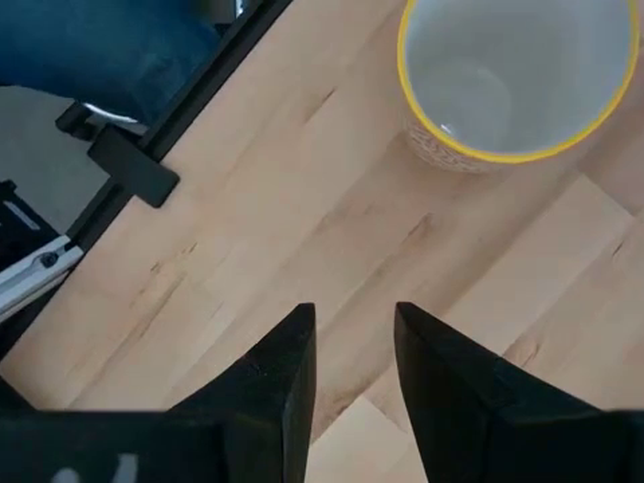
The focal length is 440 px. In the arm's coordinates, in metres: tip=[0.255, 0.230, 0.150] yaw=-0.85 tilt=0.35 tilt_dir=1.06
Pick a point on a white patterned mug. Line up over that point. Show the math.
White patterned mug: pixel (505, 122)
Spot straight below the gripper: (369, 264)
Offset right in the image ≈ 0.080 m
Offset up in the image ≈ 0.087 m
Image right, in the arm's axes = (cos(yaw), sin(yaw)) = (cos(-0.85), sin(-0.85)) = (0.660, -0.751)
Image up, in the arm's axes = (-sin(yaw), cos(yaw)) = (0.751, 0.660)
Move = offset right × image right + offset up × image up = 0.080 × (0.660, -0.751) + 0.087 × (0.751, 0.660) = (0.118, -0.003) m
Goal = tip + move = (0.255, 0.230) + (0.118, -0.003) = (0.373, 0.227) m
Length of the move = √(0.118² + (-0.003)²) = 0.118 m
Lined up already (within 0.02 m)? 0.118 ≥ 0.02, so no
